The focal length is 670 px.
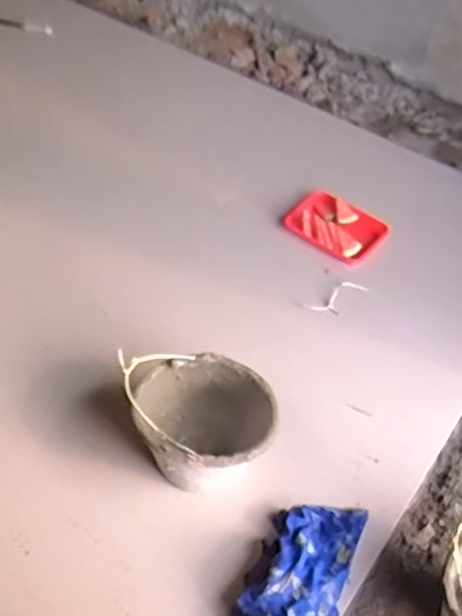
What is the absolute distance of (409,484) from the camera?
1458 millimetres

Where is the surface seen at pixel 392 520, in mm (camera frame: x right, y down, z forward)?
(333, 439, 1406)

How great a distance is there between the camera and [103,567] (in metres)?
1.257

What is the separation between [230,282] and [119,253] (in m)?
0.309

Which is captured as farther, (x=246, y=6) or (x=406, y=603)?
(x=246, y=6)

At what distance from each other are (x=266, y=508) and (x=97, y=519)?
0.345 m

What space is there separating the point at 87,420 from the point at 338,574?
0.606 metres

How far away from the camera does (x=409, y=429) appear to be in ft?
5.044

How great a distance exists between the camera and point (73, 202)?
1.817 metres

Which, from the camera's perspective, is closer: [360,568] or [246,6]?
[360,568]

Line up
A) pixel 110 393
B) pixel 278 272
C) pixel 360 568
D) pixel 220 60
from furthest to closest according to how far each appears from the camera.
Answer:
pixel 220 60 → pixel 278 272 → pixel 110 393 → pixel 360 568

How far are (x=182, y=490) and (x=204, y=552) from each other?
133mm

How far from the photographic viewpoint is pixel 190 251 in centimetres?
172.3

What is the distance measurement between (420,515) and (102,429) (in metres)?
0.693

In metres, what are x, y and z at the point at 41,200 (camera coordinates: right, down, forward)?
(-0.523, -0.295, 1.833)

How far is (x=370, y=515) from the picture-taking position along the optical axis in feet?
4.605

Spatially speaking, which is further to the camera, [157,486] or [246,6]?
[246,6]

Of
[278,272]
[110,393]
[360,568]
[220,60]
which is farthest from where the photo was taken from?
[220,60]

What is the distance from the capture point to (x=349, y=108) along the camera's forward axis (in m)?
2.435

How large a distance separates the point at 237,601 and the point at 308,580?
0.440 ft

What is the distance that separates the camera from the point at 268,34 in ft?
8.675

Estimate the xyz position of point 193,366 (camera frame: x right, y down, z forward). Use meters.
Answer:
(-0.078, 0.120, 1.380)

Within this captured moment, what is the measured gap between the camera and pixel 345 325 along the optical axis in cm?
172.0
